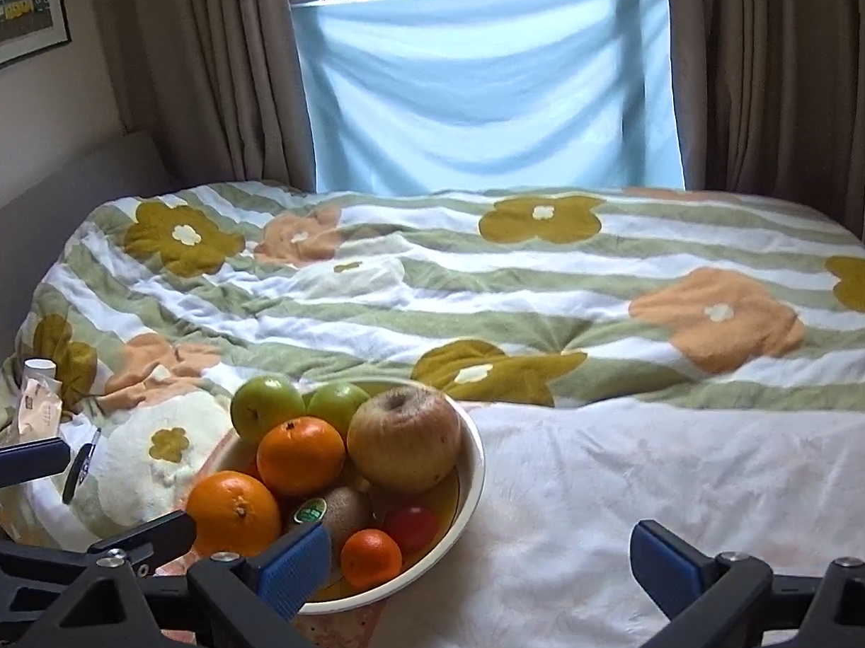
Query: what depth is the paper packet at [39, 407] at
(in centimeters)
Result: 72.3 centimeters.
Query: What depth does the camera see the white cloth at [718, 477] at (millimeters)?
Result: 327 millimeters.
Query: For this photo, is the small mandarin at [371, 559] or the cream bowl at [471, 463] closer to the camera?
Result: The small mandarin.
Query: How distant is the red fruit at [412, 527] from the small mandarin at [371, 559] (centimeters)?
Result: 3.5 centimeters.
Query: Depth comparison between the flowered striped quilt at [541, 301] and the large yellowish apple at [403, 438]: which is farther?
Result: The flowered striped quilt.
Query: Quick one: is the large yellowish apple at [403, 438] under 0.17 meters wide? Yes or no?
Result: Yes.
